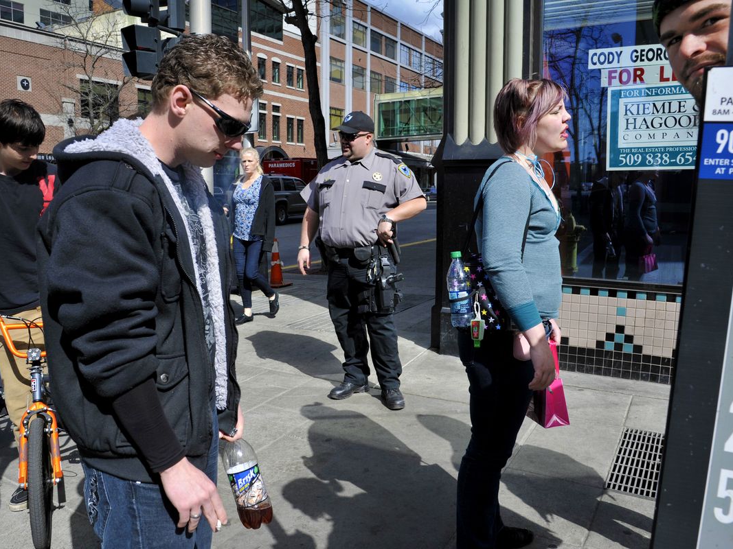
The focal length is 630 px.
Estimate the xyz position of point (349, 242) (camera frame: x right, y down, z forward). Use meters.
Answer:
(-0.13, -0.23, 4.64)

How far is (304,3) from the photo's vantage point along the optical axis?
15.2 m

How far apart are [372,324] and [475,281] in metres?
2.40

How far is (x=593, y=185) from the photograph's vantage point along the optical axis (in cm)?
525

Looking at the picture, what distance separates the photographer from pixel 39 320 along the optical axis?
3.49 meters

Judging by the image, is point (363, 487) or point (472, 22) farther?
point (472, 22)

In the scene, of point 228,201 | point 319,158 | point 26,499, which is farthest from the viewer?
point 319,158

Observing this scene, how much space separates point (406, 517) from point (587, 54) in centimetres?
405

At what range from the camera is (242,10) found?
390 inches

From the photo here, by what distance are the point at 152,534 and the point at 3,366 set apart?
2.47 metres

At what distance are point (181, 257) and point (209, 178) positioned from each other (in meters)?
5.21

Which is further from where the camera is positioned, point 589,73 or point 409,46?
point 409,46

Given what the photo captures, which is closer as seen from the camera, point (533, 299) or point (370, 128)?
point (533, 299)

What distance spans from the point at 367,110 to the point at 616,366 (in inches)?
2244

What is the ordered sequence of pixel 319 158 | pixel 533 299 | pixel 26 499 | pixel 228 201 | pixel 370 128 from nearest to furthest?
1. pixel 533 299
2. pixel 26 499
3. pixel 370 128
4. pixel 228 201
5. pixel 319 158

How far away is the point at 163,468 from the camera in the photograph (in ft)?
4.89

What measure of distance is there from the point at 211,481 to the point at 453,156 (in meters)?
4.25

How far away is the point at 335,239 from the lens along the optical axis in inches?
184

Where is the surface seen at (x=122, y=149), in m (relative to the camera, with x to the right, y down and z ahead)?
(-0.59, -0.30, 1.52)

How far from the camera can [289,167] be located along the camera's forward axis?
34127 millimetres

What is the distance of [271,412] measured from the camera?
4598 millimetres

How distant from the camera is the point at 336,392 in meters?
4.83

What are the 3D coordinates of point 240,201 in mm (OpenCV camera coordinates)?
(-1476, -859, 7415)
